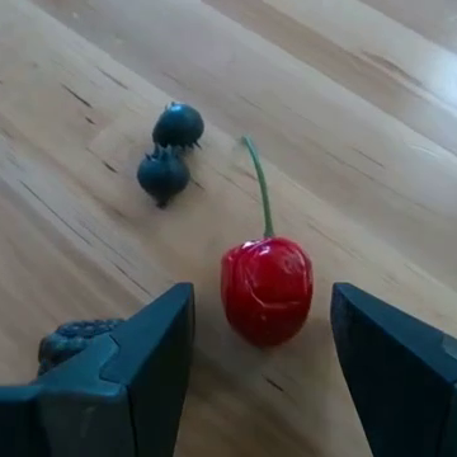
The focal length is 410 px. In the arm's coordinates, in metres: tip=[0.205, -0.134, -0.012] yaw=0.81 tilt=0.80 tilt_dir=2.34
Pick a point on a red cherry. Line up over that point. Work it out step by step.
Red cherry: at (267, 288)
Where the gripper would land: (268, 301)
Error right in the picture ≈ -0.001 m
Error up in the picture ≈ 0.000 m
Picture right, in the arm's axes = (cos(yaw), sin(yaw)) = (cos(0.81), sin(0.81)) = (0.689, 0.724)
Picture up, in the arm's axes = (-sin(yaw), cos(yaw)) = (-0.724, 0.689)
Move = error right × picture right + error up × picture up = -0.001 × (0.689, 0.724) + 0.000 × (-0.724, 0.689) = (-0.001, -0.001) m
Goal = tip + move = (0.205, -0.134) + (-0.001, -0.001) = (0.204, -0.135) m
Length of the move = √((-0.001)² + (-0.001)²) = 0.001 m
Lined up to begin with (within 0.02 m)? 0.001 < 0.02, so yes
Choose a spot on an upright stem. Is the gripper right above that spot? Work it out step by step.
Upright stem: at (263, 187)
Where the gripper would land: (268, 301)
Error right in the picture ≈ 0.000 m
Error up in the picture ≈ 0.037 m
Picture right, in the arm's axes = (cos(yaw), sin(yaw)) = (cos(0.81), sin(0.81)) = (0.689, 0.724)
Picture up, in the arm's axes = (-sin(yaw), cos(yaw)) = (-0.724, 0.689)
Move = error right × picture right + error up × picture up = 0.000 × (0.689, 0.724) + 0.037 × (-0.724, 0.689) = (-0.027, 0.025) m
Goal = tip + move = (0.205, -0.134) + (-0.027, 0.025) = (0.178, -0.109) m
Length of the move = √((-0.027)² + 0.025²) = 0.037 m
Lined up (within 0.02 m)? 0.037 ≥ 0.02, so no
